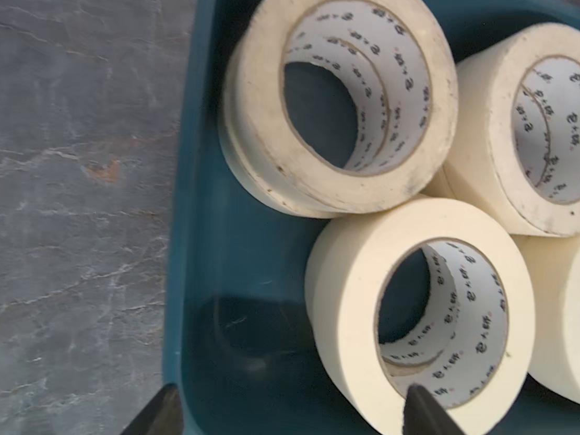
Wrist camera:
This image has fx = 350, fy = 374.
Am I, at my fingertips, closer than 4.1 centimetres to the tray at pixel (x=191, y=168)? nope
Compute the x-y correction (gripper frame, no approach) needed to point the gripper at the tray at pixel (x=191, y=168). 4.2 centimetres to the left, 3.4 centimetres up
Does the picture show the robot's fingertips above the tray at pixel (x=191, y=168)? nope
